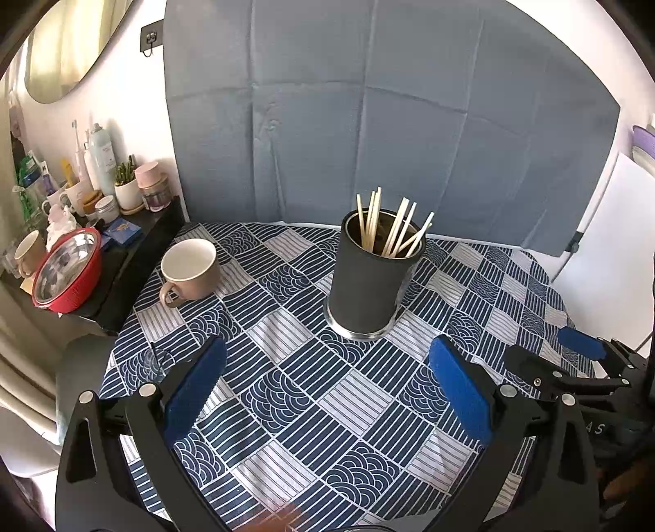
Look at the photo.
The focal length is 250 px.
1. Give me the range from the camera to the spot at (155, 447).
about 1.7 inches
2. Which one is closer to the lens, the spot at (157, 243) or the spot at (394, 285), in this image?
the spot at (394, 285)
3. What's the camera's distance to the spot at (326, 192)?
about 20.1 inches
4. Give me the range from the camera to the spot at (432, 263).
about 20.4 inches
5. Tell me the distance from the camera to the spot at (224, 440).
about 9.5 inches
